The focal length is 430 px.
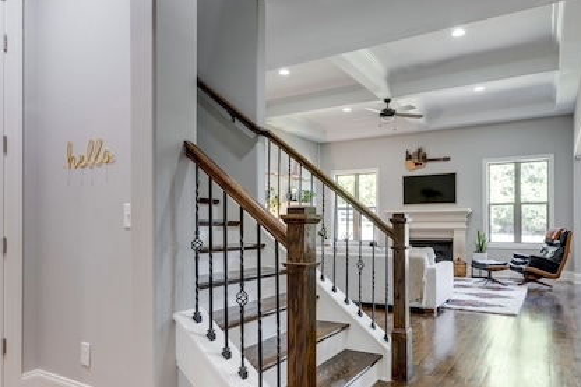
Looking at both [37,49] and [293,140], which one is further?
[293,140]

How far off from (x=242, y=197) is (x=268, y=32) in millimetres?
2709

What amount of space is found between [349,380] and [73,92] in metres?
2.21

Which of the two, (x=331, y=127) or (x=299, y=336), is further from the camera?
(x=331, y=127)

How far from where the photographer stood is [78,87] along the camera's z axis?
247 cm

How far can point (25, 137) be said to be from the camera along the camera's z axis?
8.60 ft

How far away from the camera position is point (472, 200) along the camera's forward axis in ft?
27.2

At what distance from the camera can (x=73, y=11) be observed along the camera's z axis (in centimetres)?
255

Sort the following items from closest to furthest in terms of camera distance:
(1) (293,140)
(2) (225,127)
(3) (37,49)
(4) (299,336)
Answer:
(4) (299,336) → (3) (37,49) → (2) (225,127) → (1) (293,140)

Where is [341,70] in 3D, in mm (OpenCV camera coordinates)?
(703, -1644, 5946)

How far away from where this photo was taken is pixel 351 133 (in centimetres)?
936

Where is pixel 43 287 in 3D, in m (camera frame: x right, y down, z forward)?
(-1.44, 0.56, 2.56)

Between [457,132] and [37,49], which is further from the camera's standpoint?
[457,132]

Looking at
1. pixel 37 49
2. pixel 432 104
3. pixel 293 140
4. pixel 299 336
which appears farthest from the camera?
pixel 293 140

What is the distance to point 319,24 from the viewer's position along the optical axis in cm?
390

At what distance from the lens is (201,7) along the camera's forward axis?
3.26m

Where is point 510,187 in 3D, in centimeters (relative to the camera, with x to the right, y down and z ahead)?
(419, -9, 804)

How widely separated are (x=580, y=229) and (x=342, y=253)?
15.9 ft

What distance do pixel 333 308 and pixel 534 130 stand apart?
22.3ft

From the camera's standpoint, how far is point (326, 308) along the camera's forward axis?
2.85 metres

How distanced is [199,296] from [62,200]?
1073mm

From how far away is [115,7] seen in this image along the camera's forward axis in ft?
7.78

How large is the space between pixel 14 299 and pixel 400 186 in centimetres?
765
